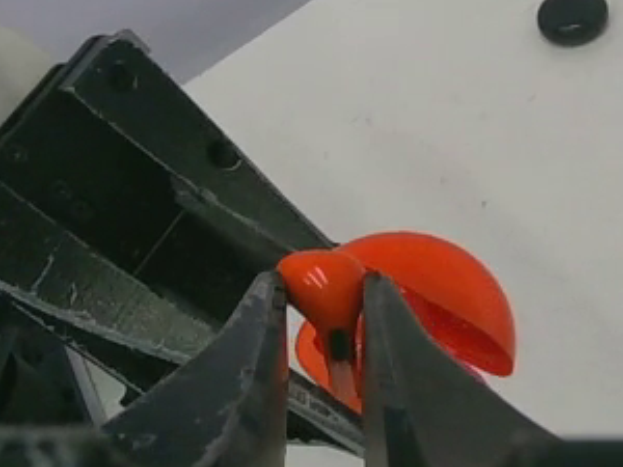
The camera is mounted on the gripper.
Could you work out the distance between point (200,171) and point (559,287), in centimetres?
30.0

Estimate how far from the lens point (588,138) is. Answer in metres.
0.505

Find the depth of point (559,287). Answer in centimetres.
45.2

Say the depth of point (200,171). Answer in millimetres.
208

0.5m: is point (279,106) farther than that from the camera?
yes

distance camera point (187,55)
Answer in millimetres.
776

